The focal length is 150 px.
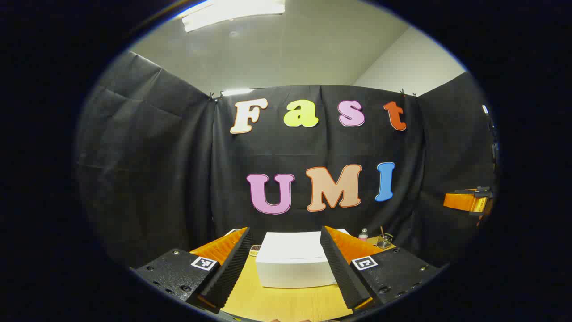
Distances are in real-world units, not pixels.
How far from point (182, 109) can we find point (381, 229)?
1588mm

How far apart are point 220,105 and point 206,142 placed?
40.2cm

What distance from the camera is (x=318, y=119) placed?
87.5 cm

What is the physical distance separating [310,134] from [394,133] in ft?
2.05

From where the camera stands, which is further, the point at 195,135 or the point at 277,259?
the point at 195,135

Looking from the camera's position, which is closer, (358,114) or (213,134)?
(358,114)

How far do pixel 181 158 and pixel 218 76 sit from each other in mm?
1094

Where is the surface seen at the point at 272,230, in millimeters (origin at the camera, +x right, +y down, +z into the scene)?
(-80, 502, 846)

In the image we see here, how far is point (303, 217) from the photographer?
0.81 meters

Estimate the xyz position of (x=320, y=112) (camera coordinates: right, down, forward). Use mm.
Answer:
(235, -386, 881)

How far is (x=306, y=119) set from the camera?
2.913ft

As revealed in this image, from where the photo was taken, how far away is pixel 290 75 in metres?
1.16

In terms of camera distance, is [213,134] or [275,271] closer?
[275,271]

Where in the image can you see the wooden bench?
(286, 304)

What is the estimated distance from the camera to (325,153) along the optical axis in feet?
2.71

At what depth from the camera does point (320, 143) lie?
0.84m

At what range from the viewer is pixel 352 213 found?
77.1 centimetres

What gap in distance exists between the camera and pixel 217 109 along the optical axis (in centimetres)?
102.5
